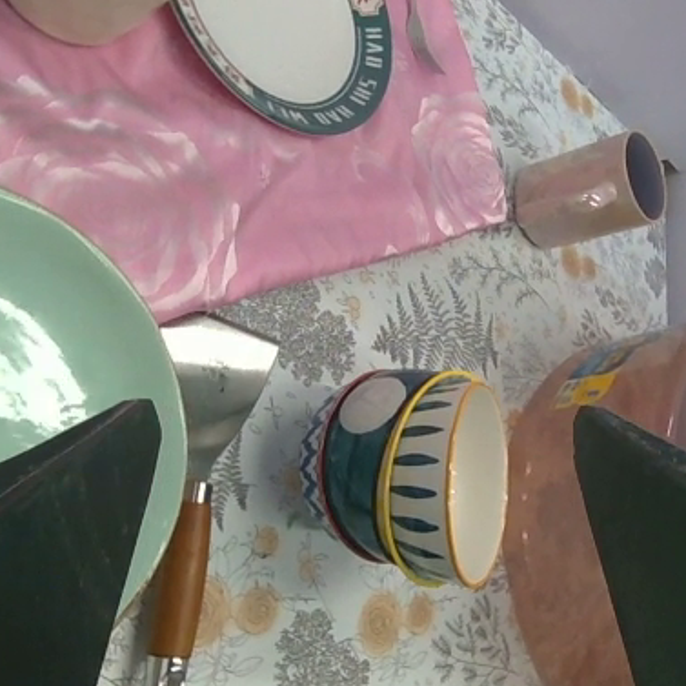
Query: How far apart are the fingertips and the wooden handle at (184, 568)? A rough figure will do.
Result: 26 centimeters
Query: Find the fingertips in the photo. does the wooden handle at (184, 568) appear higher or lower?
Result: lower
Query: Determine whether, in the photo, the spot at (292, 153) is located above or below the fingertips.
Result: above
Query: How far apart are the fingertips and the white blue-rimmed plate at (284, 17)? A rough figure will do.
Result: 42 centimeters
